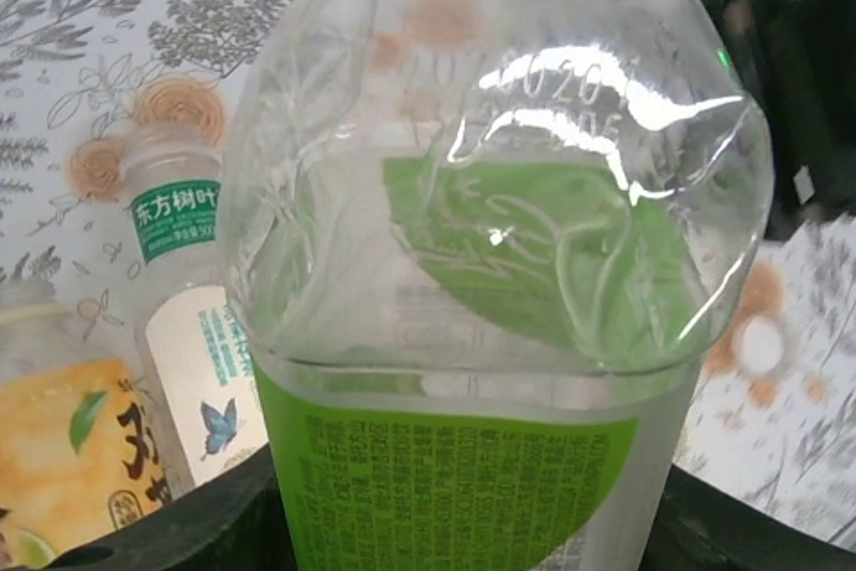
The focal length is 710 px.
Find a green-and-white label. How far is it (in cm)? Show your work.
Pixel: (174, 216)
Endpoints: (169, 183), (189, 244)
Size in pixels = √((189 − 169)² + (244 − 183)²) = 64 px
Real size ≈ 2.7 cm
Depth = focal length × real size / size in pixels = 710 × 2.7 / 64 = 30.0 cm
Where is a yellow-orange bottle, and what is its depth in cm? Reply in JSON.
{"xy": [52, 415], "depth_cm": 25.3}
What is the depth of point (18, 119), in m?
0.311
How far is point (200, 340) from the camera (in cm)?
27.0
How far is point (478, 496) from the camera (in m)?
0.076
